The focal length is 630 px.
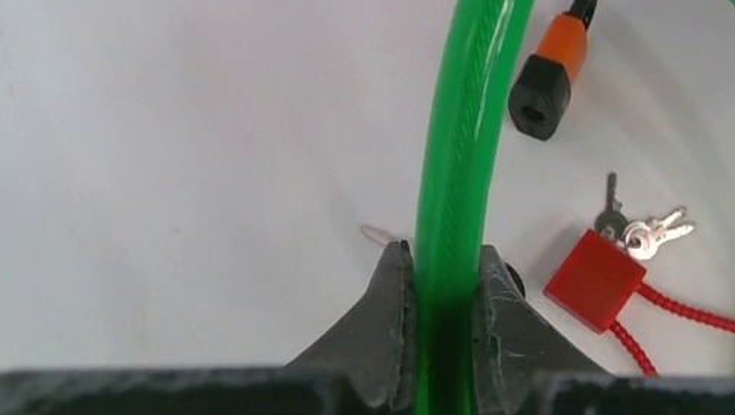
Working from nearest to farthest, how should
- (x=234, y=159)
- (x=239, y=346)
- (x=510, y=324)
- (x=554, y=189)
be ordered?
(x=510, y=324) → (x=554, y=189) → (x=239, y=346) → (x=234, y=159)

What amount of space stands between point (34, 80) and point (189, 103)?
10.0cm

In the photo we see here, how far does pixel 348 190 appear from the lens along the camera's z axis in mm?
316

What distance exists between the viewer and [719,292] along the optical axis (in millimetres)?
256

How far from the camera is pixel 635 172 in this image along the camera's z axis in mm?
279

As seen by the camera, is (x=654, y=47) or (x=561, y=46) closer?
(x=561, y=46)

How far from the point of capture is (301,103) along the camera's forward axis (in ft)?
1.101

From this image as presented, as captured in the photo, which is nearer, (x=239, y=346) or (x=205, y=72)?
(x=239, y=346)

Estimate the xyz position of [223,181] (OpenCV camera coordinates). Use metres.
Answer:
(-0.072, -0.014, 0.336)

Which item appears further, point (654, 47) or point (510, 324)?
point (654, 47)

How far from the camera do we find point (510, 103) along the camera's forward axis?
277mm

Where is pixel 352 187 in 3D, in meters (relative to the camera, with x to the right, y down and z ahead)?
(-0.006, -0.010, 0.315)

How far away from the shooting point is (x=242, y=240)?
12.76 inches

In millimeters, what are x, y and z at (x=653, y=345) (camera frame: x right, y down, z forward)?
(122, 59, 258)

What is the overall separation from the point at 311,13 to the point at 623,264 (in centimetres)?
21.1

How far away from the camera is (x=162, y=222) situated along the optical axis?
339 millimetres

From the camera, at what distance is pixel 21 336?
343mm

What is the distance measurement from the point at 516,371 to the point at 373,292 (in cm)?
4.0

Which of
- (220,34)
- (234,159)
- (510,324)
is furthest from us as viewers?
(220,34)

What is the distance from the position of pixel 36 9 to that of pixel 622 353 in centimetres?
38.1

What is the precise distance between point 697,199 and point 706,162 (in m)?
0.018

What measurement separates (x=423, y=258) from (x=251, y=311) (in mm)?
217

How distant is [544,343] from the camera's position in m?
0.085
